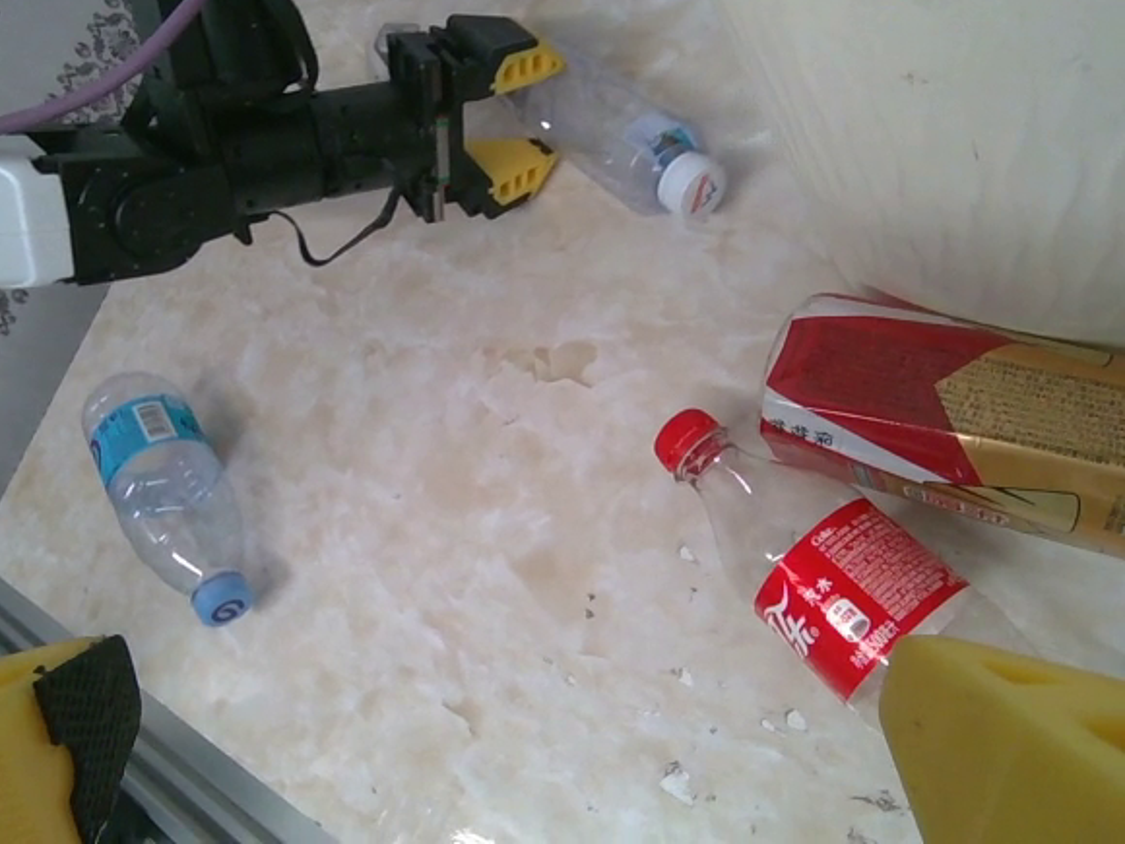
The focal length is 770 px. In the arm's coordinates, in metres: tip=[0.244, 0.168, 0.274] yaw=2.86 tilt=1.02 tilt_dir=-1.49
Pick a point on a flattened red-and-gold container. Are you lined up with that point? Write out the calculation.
Flattened red-and-gold container: at (930, 410)
Where the gripper would land if it went straight down: (843, 741)
Gap right in the picture ~ 0.058 m
Gap up in the picture ~ 0.101 m
Picture right, in the arm's axes = (cos(yaw), sin(yaw)) = (cos(2.86), sin(2.86)) = (-0.961, 0.278)
Picture up, in the arm's axes = (-sin(yaw), cos(yaw)) = (-0.278, -0.961)
Move = gap right * picture right + gap up * picture up = 0.058 * (-0.961, 0.278) + 0.101 * (-0.278, -0.961) = (-0.084, -0.081) m
Goal = tip + move = (0.244, 0.168) + (-0.084, -0.081) = (0.160, 0.087) m
Distance to move = sqrt((-0.084)**2 + (-0.081)**2) = 0.117 m
Lined up (within 0.02 m)? 0.117 >= 0.02, so no
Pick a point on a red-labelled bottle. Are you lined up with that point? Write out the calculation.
Red-labelled bottle: at (817, 573)
Where the gripper would land if it went straight down: (843, 741)
Gap right in the picture ~ 0.010 m, ignoring height (the point only appears left of the landing spot because of the viewpoint)
Gap up in the picture ~ 0.051 m
Picture right, in the arm's axes = (cos(yaw), sin(yaw)) = (cos(2.86), sin(2.86)) = (-0.961, 0.278)
Picture up, in the arm's axes = (-sin(yaw), cos(yaw)) = (-0.278, -0.961)
Move = gap right * picture right + gap up * picture up = 0.010 * (-0.961, 0.278) + 0.051 * (-0.278, -0.961) = (-0.024, -0.046) m
Goal = tip + move = (0.244, 0.168) + (-0.024, -0.046) = (0.220, 0.122) m
Distance to move = sqrt((-0.024)**2 + (-0.046)**2) = 0.052 m
Lined up (within 0.02 m)? 0.052 >= 0.02, so no
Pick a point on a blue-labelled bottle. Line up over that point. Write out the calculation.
Blue-labelled bottle: at (165, 486)
Where the gripper would land if it went straight down: (843, 741)
Gap right in the picture ~ -0.364 m
Gap up in the picture ~ 0.153 m
Picture right, in the arm's axes = (cos(yaw), sin(yaw)) = (cos(2.86), sin(2.86)) = (-0.961, 0.278)
Picture up, in the arm's axes = (-sin(yaw), cos(yaw)) = (-0.278, -0.961)
Move = gap right * picture right + gap up * picture up = -0.364 * (-0.961, 0.278) + 0.153 * (-0.278, -0.961) = (0.307, -0.248) m
Goal = tip + move = (0.244, 0.168) + (0.307, -0.248) = (0.551, -0.080) m
Distance to move = sqrt(0.307**2 + (-0.248)**2) = 0.395 m
Lined up before the move (within 0.02 m)? 0.395 >= 0.02, so no
